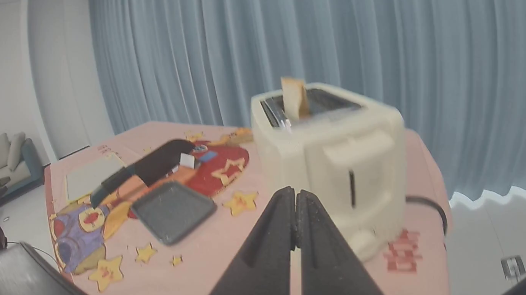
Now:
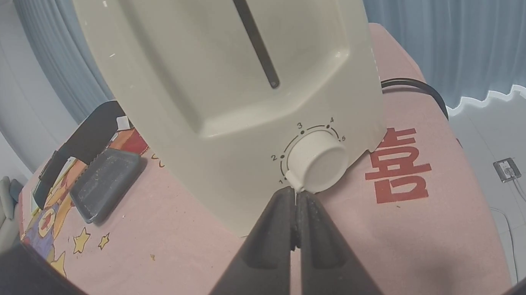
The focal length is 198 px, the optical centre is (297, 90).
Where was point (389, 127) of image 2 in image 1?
[404, 228]
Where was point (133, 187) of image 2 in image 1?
[205, 224]
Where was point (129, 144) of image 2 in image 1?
[194, 183]
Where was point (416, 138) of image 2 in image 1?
[418, 238]
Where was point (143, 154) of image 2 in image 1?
[212, 198]
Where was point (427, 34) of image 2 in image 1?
[460, 129]
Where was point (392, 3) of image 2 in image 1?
[431, 97]
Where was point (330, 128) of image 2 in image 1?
[373, 227]
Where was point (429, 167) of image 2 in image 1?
[421, 257]
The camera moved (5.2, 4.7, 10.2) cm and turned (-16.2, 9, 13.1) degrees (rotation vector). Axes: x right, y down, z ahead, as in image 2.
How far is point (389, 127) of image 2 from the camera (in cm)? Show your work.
Same point in image 1: (404, 228)
Lens distortion: too large to triangulate
Depth by eye ≈ 14.7 cm
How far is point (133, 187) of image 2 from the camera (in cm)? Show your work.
Same point in image 1: (205, 224)
Lens distortion: too large to triangulate
Depth by eye ≈ 17.3 cm
